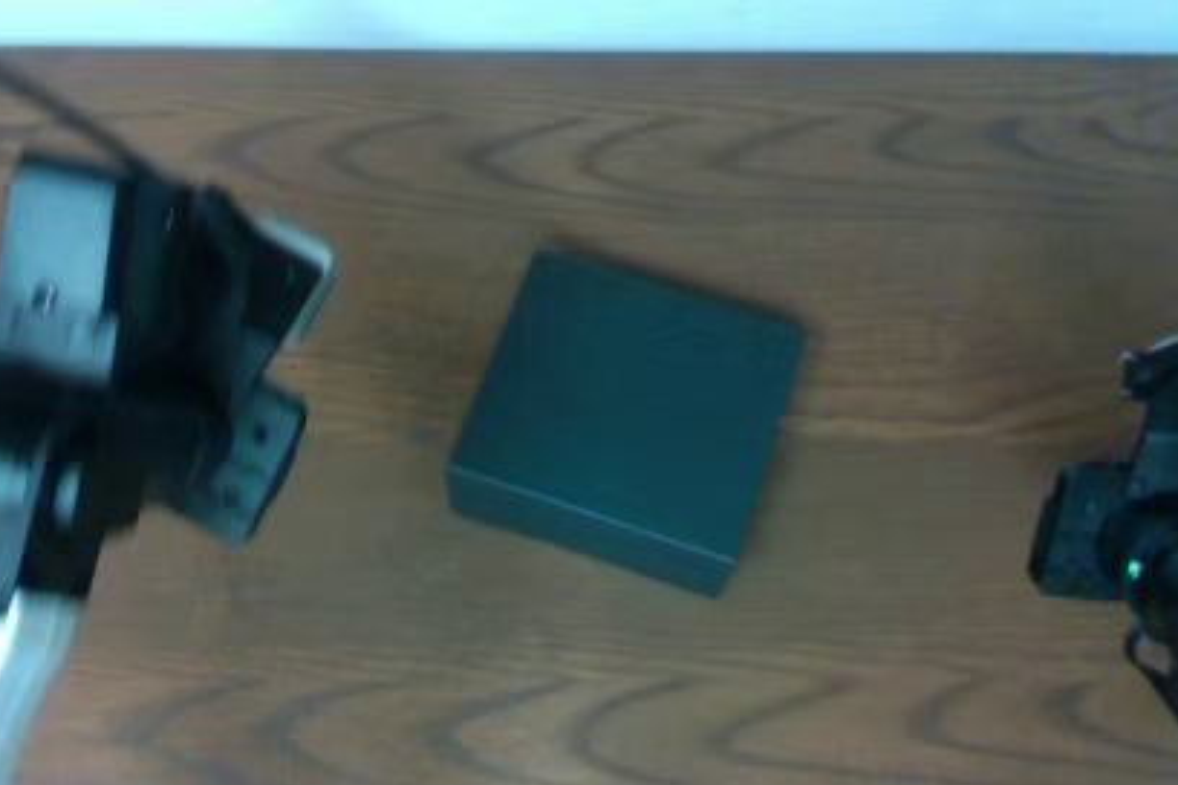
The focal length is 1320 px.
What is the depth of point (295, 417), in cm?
55.7
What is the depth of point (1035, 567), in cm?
65.8
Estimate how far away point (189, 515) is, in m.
0.568
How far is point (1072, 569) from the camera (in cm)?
64.9
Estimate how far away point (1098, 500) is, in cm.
63.6
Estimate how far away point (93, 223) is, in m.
0.429
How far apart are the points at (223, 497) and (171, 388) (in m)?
0.070
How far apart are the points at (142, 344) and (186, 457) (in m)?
0.055
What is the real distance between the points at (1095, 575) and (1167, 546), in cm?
6.4
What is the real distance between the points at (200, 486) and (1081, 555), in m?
0.419
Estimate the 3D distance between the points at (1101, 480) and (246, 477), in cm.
40.0
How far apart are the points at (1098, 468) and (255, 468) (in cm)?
41.1
